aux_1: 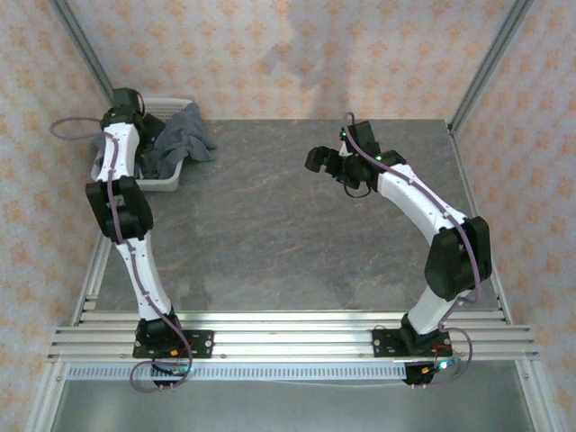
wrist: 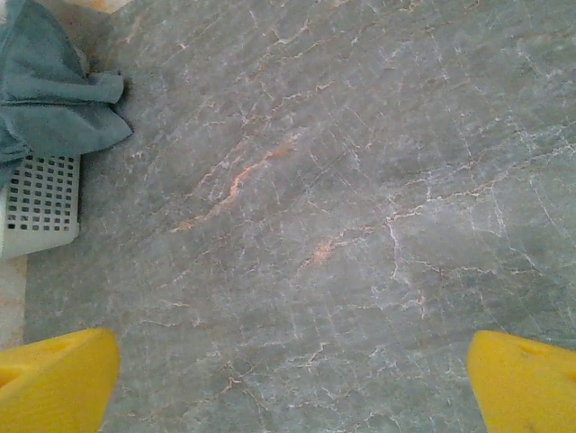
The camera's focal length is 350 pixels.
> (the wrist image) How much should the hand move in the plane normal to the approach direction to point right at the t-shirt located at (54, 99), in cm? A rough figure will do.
Move the gripper 28 cm left and 1 cm up.
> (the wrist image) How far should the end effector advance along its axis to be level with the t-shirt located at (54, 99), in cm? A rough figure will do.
The t-shirt located at (54, 99): 35 cm.
